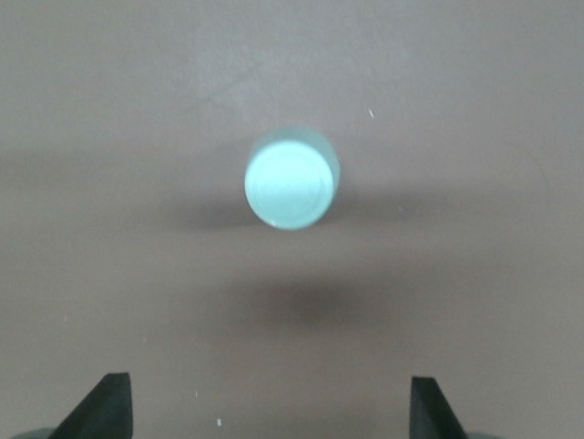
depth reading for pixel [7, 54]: 0.369 metres
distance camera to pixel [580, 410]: 0.413 metres
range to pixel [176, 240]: 0.394 metres
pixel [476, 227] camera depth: 0.384 metres
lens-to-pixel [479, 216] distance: 0.382 metres
